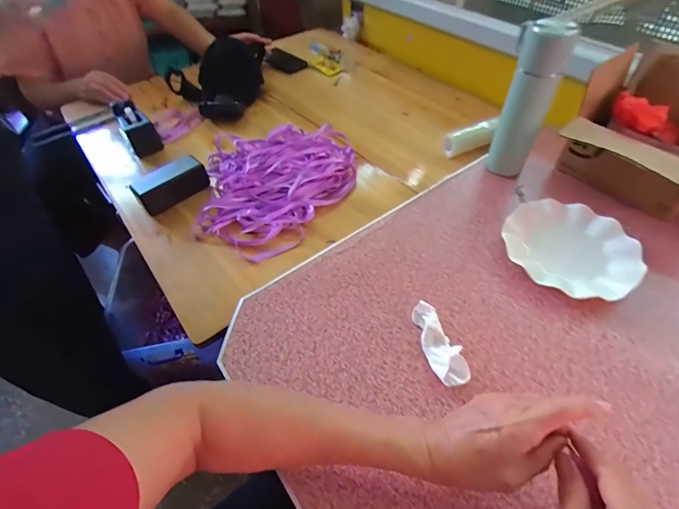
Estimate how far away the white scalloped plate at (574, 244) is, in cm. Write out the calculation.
Edge pixels: (505, 220), (645, 276)
Real span ≈ 22.9 cm
Apparent span = sqrt((645 - 505)^2 + (276 - 220)^2) = 151 px
Focal length ≈ 360 px
Distance = focal length * real span / apparent span = 360 * 22.9 / 151 = 54.6 cm
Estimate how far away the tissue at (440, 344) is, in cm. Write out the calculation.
Edge pixels: (420, 300), (460, 385)
Real span ≈ 11.9 cm
Apparent span = sqrt((460 - 420)^2 + (385 - 300)^2) = 94 px
Distance = focal length * real span / apparent span = 360 * 11.9 / 94 = 45.6 cm
